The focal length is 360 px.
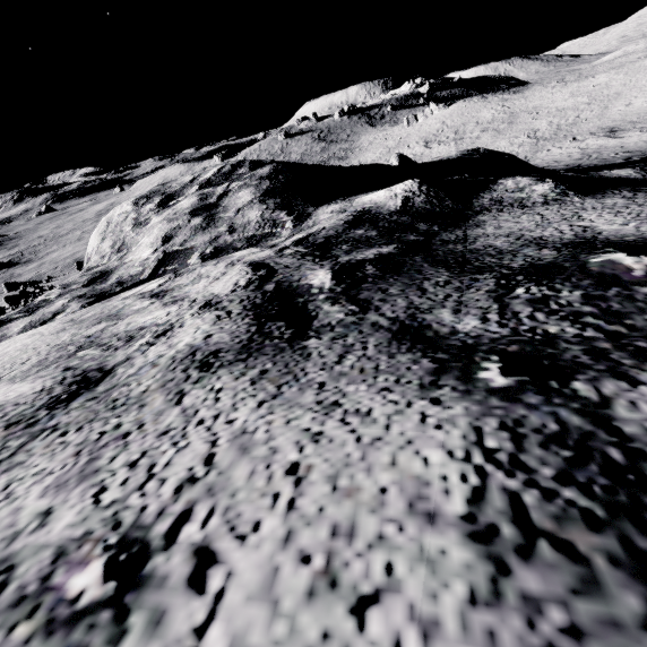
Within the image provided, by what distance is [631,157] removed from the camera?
19.9 meters

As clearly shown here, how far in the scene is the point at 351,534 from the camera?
61 centimetres

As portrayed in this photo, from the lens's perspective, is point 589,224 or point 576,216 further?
point 576,216

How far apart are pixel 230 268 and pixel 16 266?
89.9 meters

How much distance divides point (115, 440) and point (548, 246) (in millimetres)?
2152

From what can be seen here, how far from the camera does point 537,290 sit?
53.8 inches

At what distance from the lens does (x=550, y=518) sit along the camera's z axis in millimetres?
565

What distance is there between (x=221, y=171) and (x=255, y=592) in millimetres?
6619

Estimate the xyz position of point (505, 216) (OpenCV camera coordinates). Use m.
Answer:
(1.38, -0.81, 2.71)

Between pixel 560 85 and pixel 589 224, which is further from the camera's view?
pixel 560 85

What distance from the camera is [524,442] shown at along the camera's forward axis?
0.72 meters

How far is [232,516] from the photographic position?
0.70 meters

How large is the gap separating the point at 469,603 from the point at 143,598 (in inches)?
19.9

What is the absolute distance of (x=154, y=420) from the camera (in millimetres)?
1104

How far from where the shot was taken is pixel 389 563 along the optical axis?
546 millimetres

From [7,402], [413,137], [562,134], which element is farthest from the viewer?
[413,137]

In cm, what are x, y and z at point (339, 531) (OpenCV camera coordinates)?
(3, 36, 62)

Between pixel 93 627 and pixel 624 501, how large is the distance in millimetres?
861

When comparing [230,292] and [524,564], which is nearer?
[524,564]

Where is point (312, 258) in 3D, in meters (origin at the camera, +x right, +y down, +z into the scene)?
(-0.06, -0.41, 2.31)

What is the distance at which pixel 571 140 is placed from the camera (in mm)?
35188

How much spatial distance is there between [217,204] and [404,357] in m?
4.75

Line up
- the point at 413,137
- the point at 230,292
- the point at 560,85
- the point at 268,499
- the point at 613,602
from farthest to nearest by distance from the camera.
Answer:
1. the point at 413,137
2. the point at 560,85
3. the point at 230,292
4. the point at 268,499
5. the point at 613,602
